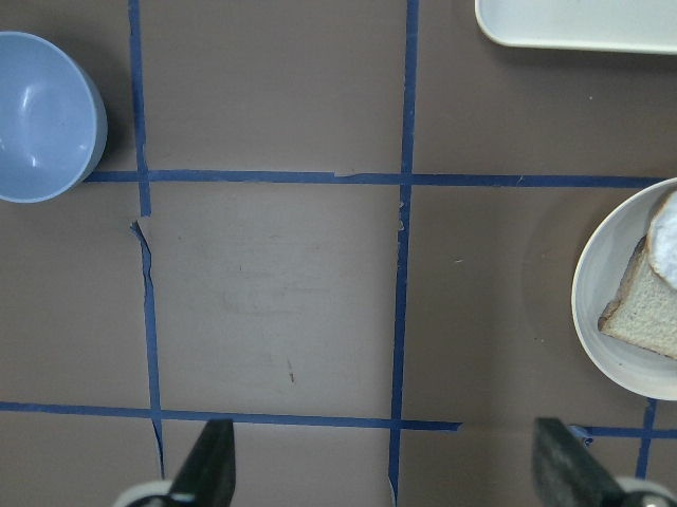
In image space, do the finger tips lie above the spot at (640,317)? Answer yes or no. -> No
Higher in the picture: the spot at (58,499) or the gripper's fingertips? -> The gripper's fingertips
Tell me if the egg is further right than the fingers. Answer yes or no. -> Yes
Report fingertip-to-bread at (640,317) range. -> 37.0 cm
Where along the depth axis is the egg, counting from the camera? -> 41.3 cm
